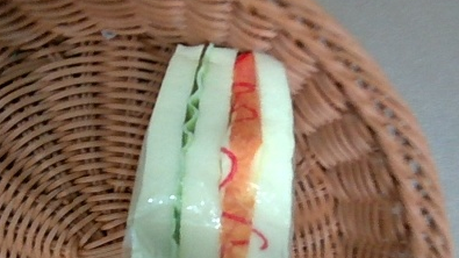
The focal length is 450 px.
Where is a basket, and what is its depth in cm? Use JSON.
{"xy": [11, 147], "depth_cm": 20.7}
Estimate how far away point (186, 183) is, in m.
0.130
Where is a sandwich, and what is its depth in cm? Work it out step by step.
Pixel: (214, 194)
Edge pixels: (127, 227), (292, 235)
Size in the image = √((292 - 127)² + (235 - 227)²) = 165 px
Actual size ≈ 4.7 cm
Distance from the camera = focal length · actual size / size in the image = 450 · 4.7 / 165 = 12.8 cm
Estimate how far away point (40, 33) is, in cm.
19.4
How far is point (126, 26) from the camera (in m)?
0.195
